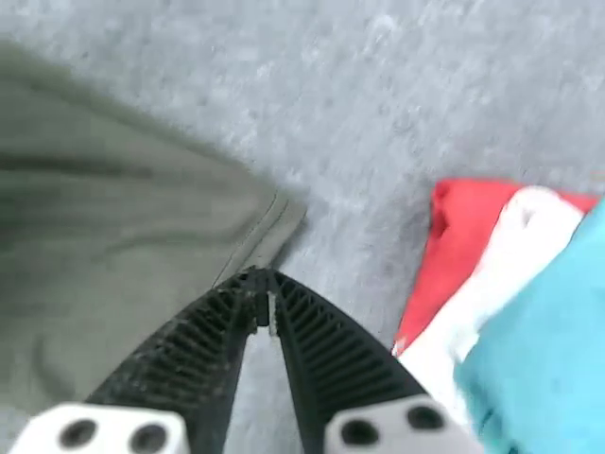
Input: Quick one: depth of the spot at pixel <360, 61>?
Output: approximately 8.9 inches
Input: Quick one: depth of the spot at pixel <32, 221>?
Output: approximately 8.4 inches
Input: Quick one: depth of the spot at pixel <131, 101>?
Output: approximately 8.3 inches
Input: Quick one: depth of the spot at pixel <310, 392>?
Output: approximately 3.5 inches
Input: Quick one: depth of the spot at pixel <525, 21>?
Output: approximately 9.3 inches
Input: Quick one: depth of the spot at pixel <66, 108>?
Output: approximately 8.1 inches
